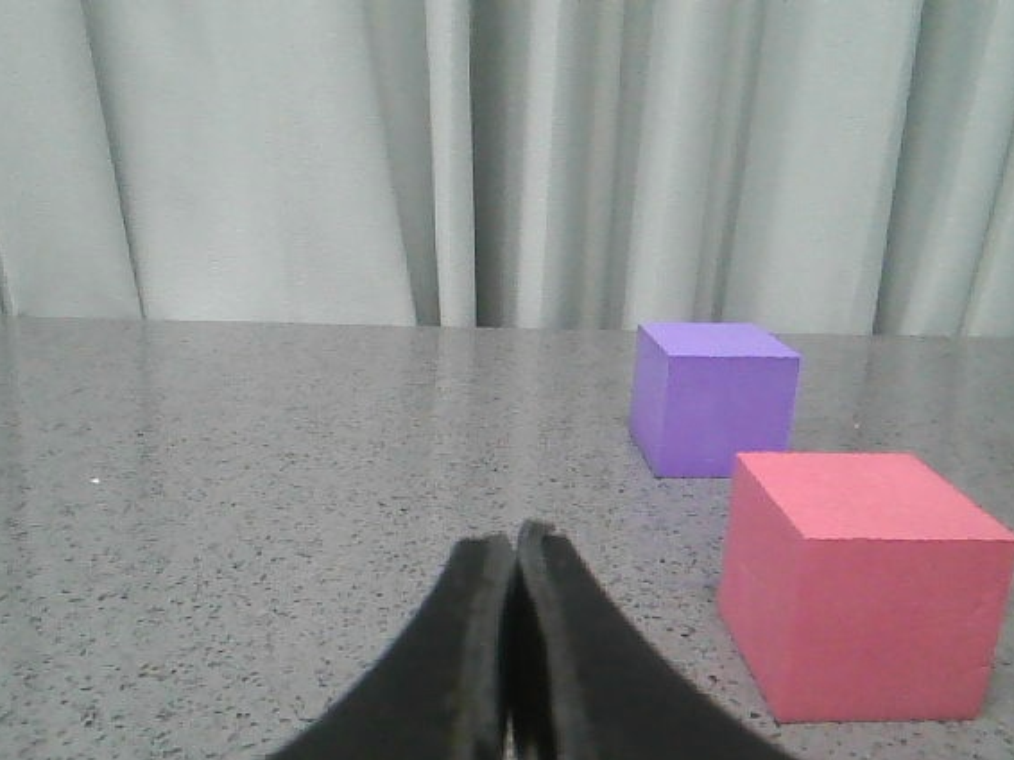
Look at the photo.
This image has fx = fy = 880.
Question: width of the purple cube at column 713, row 384?
Answer: approximately 8.2 centimetres

Question: When you look at this photo, can you tell me which of the two, the pink-red cube at column 864, row 587 or the purple cube at column 713, row 384, is positioned farther away from the camera that took it?
Answer: the purple cube

Question: Does the pink-red cube at column 864, row 587 surpass 13 centimetres in width?
Answer: no

Question: distance the purple cube at column 713, row 384 and the pink-red cube at column 864, row 587
Answer: approximately 16.7 centimetres

